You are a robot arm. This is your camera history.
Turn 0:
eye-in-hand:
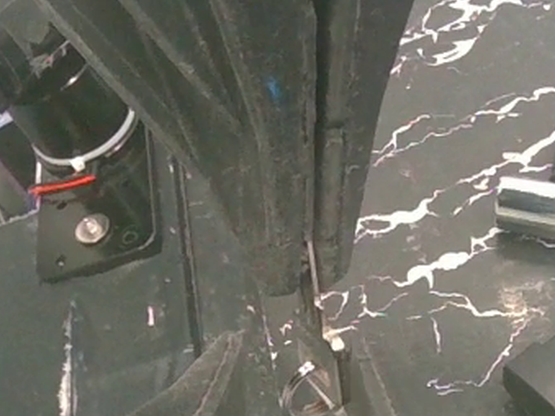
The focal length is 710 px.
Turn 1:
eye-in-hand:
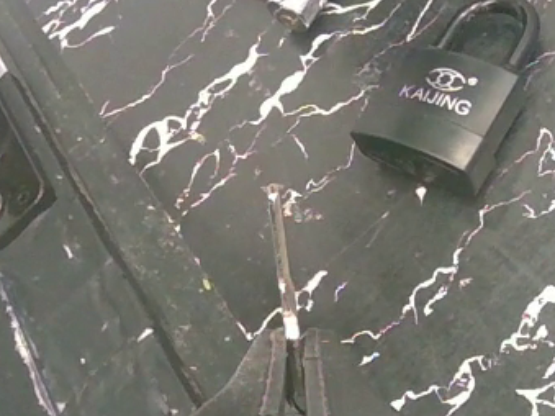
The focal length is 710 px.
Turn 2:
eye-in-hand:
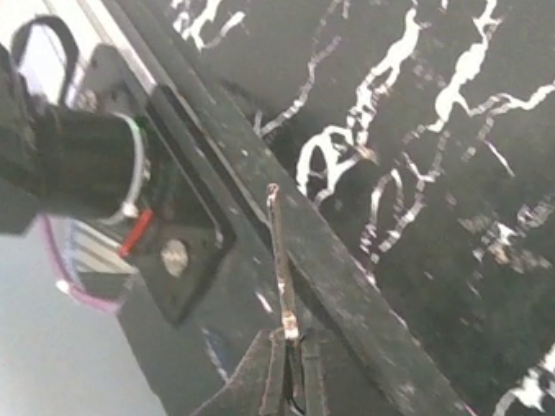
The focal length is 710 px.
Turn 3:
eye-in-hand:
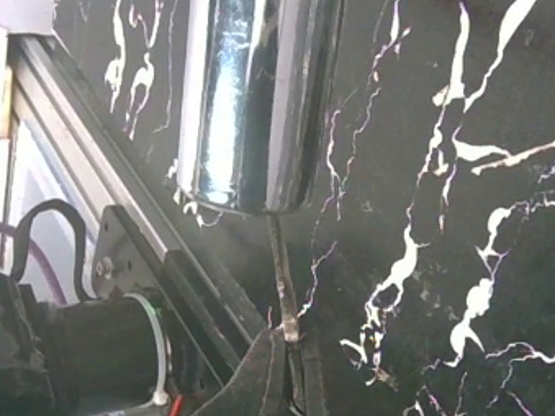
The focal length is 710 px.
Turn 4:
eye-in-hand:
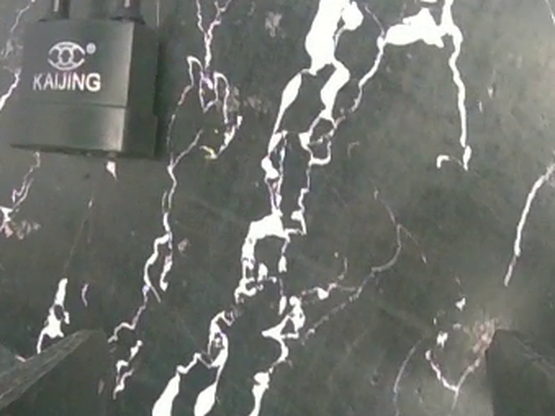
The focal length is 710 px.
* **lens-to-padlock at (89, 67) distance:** 26 cm
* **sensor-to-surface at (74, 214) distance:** 30 cm
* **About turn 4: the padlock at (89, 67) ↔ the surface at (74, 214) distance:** 7 cm
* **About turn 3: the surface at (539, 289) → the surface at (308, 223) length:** 11 cm
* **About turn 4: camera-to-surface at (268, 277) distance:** 26 cm
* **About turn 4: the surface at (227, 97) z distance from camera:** 26 cm
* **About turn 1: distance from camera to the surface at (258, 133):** 35 cm
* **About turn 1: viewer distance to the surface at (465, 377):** 26 cm
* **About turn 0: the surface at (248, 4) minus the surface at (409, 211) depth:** -25 cm
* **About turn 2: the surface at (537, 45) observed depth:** 24 cm
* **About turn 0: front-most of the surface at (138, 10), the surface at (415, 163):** the surface at (138, 10)
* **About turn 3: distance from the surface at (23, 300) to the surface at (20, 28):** 32 cm
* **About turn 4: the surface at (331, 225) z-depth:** 25 cm
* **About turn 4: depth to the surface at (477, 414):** 22 cm
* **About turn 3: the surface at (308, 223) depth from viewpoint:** 29 cm
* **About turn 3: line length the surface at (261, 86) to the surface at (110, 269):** 37 cm
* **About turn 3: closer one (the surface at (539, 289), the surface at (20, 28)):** the surface at (539, 289)
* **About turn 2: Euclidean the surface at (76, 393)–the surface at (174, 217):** 17 cm
